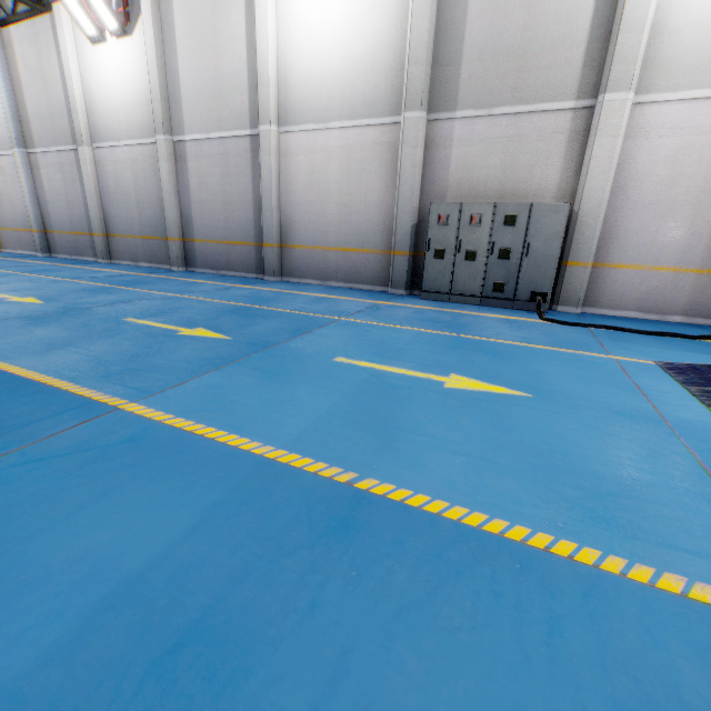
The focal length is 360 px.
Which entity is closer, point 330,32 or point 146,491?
point 146,491

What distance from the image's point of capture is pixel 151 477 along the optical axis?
2.03m

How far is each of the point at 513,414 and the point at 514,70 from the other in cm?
792

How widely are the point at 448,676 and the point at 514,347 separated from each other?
14.5 feet

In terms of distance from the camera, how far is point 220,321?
5.62 m

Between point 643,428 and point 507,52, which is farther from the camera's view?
point 507,52

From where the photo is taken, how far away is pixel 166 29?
33.7 feet

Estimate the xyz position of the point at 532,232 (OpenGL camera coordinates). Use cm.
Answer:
(368, 255, -738)

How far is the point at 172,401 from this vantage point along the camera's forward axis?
9.62ft

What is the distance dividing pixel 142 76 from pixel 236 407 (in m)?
13.4

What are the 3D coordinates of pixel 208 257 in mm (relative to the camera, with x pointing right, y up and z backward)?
(-4927, 3291, -11898)

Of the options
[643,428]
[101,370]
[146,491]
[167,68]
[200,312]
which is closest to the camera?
[146,491]

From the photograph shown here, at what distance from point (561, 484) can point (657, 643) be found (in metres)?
0.89

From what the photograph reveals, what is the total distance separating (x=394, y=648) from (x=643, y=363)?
4885mm

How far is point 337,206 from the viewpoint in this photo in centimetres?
961

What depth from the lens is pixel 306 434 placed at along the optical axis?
2535 millimetres

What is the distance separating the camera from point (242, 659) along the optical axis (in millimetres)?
1183

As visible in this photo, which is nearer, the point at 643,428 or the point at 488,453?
the point at 488,453

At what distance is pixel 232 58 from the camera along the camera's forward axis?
381 inches

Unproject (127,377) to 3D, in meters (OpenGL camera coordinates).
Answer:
(-2.16, -0.21, -3.37)

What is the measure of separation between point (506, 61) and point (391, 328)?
6.36m

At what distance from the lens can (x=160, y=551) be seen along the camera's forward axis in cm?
156

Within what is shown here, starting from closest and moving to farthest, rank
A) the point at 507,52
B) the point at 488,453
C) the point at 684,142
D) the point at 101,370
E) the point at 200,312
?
the point at 488,453 → the point at 101,370 → the point at 200,312 → the point at 684,142 → the point at 507,52
